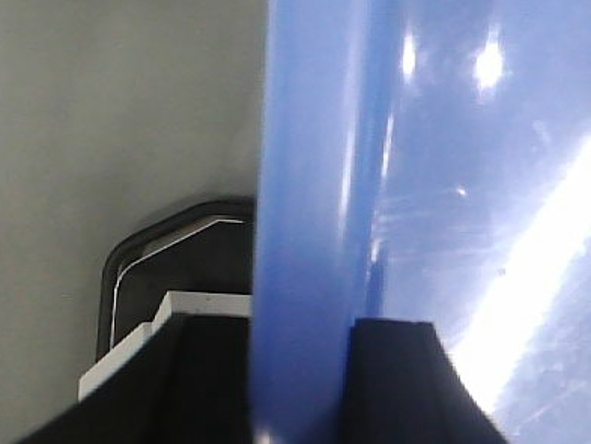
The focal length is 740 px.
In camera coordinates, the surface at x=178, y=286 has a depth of 101.8 cm.
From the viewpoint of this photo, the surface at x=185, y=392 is 9.4 cm away.
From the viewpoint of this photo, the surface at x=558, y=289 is 15.2 cm away.
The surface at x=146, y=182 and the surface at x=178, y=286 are 14.8 cm apart.
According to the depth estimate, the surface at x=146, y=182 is 100.7 cm from the camera.
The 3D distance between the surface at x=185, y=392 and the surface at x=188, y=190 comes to 95.5 cm.
